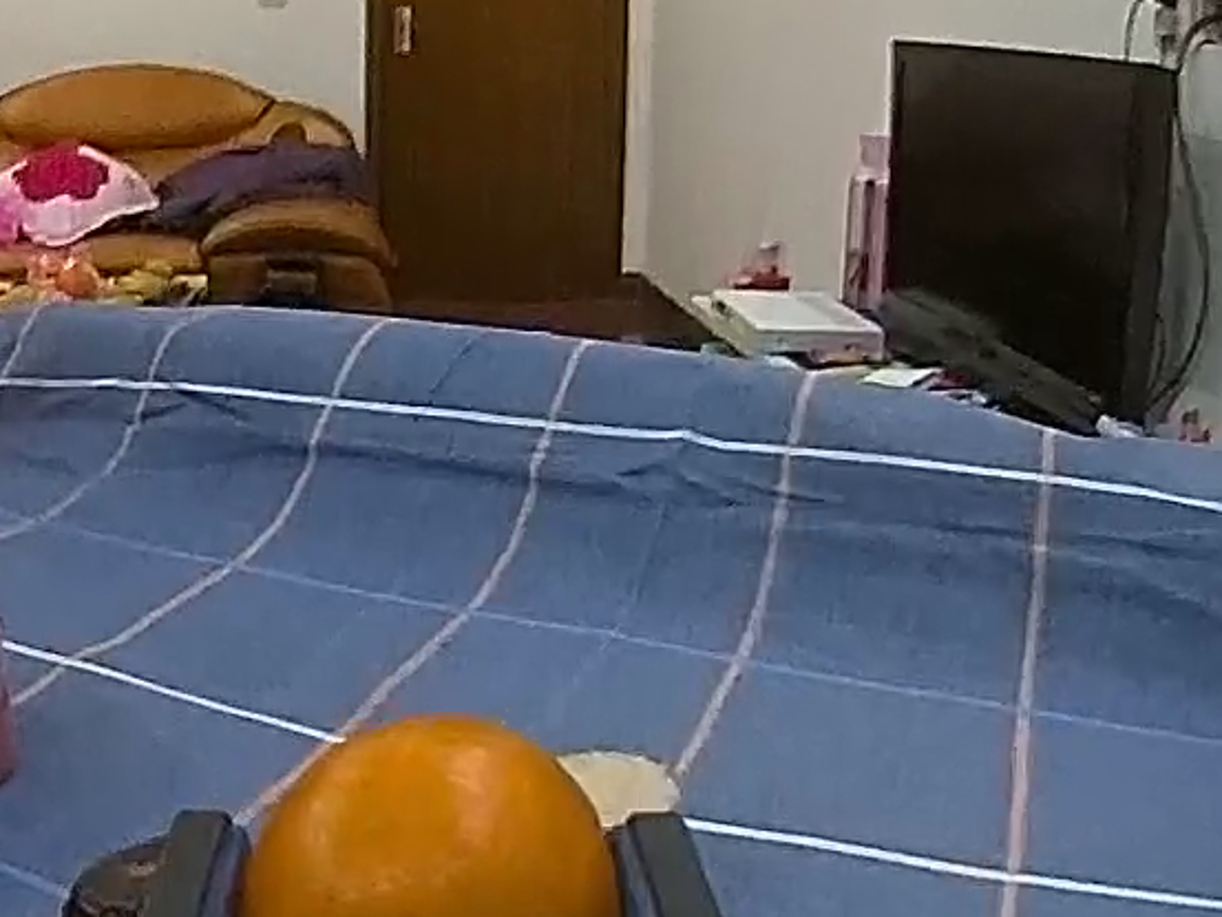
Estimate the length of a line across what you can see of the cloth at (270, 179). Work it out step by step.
Real size ≈ 59.5 cm
Edge pixels: (156, 201), (362, 163)
Size in pixels = sqrt((362 - 156)^2 + (201 - 163)^2) = 209 px
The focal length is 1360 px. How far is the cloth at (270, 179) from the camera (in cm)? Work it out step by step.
Distance = focal length * real size / size in pixels = 1360 * 59.5 / 209 = 387.2 cm
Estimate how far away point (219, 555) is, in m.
0.486
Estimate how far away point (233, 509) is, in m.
0.514
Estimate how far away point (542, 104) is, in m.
4.451
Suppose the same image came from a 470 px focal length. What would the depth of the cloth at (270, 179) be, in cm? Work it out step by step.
Distance = focal length * real size / size in pixels = 470 * 59.5 / 209 = 133.8 cm
